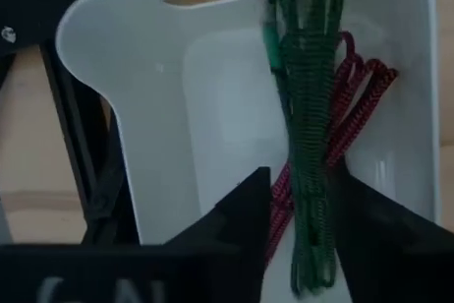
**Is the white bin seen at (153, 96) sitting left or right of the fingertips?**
left

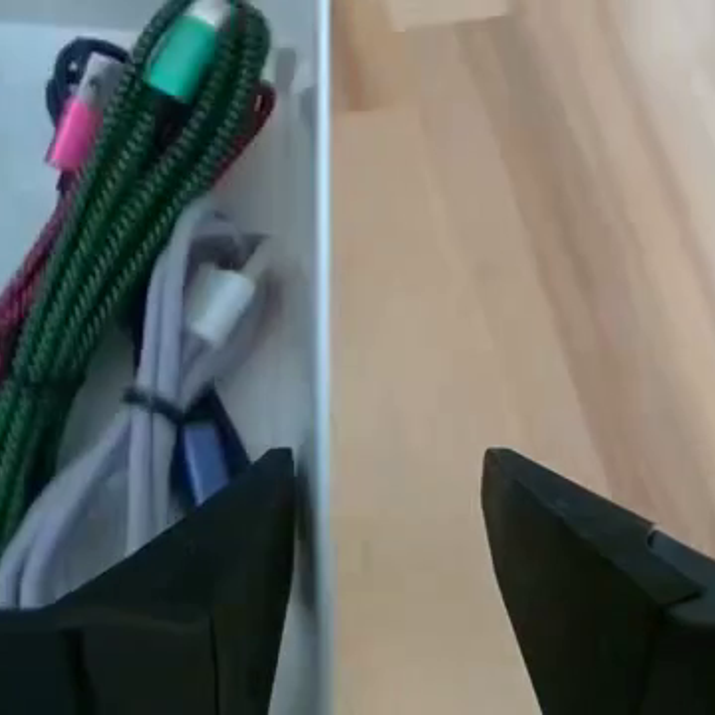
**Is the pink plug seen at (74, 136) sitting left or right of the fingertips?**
left

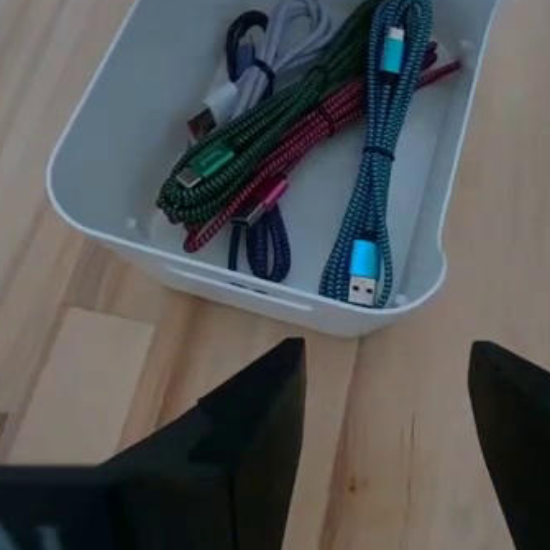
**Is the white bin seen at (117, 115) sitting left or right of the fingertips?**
left

